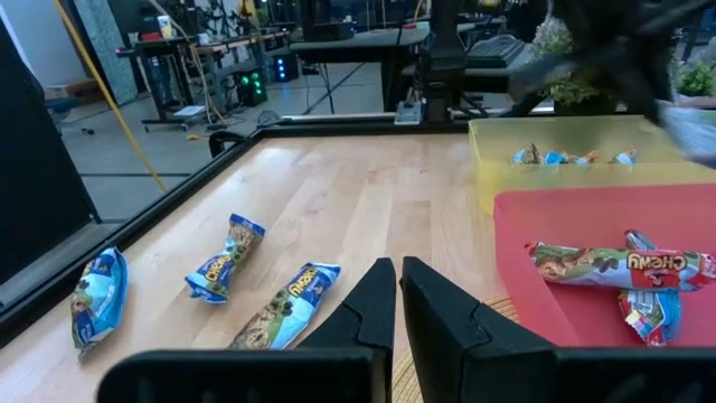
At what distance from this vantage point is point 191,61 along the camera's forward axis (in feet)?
11.88

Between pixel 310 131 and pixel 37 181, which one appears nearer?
pixel 310 131

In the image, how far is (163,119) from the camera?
12.472 feet

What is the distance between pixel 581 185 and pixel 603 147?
0.656ft

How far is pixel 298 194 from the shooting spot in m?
0.53

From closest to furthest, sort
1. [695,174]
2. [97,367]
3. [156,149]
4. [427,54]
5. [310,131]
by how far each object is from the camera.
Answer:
[97,367] → [695,174] → [427,54] → [310,131] → [156,149]

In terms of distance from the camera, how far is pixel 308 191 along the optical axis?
1.762 feet

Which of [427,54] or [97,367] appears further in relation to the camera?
[427,54]

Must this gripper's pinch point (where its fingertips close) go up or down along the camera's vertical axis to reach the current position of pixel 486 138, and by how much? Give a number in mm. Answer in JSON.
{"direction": "up", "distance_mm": 121}

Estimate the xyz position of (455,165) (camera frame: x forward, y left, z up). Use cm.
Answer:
(57.8, -15.1, 6.4)

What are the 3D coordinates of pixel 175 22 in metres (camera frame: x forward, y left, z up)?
(3.387, 1.757, 1.721)

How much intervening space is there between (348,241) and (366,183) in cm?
15.7

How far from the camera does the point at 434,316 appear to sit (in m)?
0.07

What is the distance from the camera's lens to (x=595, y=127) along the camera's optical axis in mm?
521

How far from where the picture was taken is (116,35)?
3.89m

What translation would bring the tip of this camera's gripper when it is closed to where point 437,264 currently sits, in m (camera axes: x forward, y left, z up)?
(0.253, -0.067, -0.040)

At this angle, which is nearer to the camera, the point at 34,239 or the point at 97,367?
the point at 97,367

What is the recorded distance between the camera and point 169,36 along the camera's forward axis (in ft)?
11.31

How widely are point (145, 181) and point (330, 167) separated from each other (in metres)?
2.73

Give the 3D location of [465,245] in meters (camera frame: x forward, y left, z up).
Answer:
(0.386, -0.112, -0.043)

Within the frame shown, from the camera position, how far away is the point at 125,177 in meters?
2.92

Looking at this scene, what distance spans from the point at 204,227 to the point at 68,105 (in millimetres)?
4448

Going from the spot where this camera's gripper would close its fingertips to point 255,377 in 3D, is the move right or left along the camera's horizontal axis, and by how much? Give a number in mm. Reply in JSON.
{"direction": "left", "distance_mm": 21}

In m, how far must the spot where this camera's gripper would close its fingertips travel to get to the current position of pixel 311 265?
0.24

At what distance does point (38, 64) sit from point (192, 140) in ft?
5.96

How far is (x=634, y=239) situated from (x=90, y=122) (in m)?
5.76

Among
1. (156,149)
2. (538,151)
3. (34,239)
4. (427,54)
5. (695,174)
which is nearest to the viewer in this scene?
(695,174)
